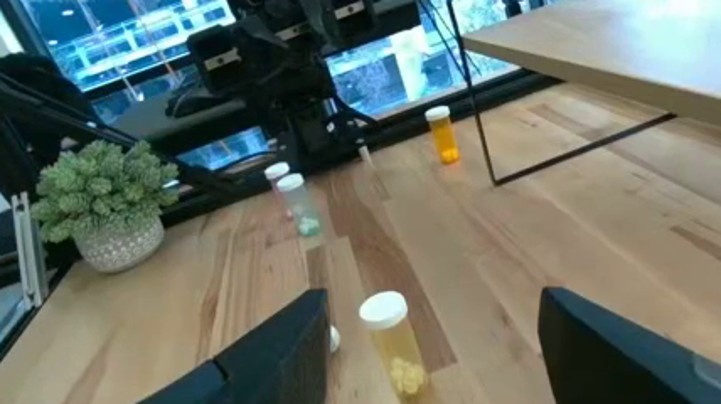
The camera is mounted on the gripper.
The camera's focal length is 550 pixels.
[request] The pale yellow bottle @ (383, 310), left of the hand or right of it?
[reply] left
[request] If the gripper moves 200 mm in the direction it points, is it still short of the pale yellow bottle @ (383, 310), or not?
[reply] no
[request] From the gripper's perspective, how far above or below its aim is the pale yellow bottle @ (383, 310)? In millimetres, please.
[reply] 101 down
